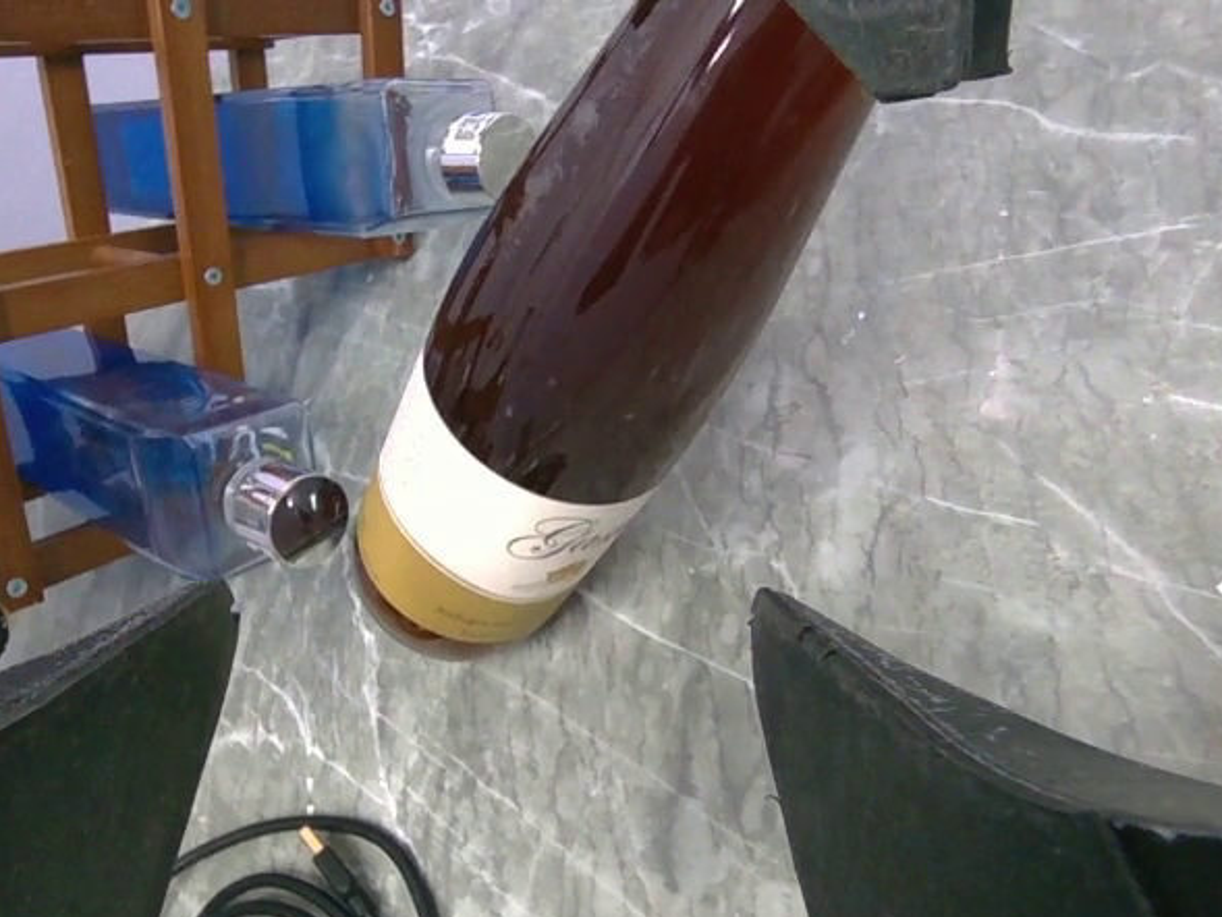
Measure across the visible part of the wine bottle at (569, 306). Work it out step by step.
Actual span ≈ 6.6 cm
Edge pixels: (472, 249), (718, 394)
Apparent span = √((718 - 472)² + (394 - 249)²) = 286 px
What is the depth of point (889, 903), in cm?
9.3
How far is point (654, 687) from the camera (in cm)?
29.3
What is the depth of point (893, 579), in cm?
26.8
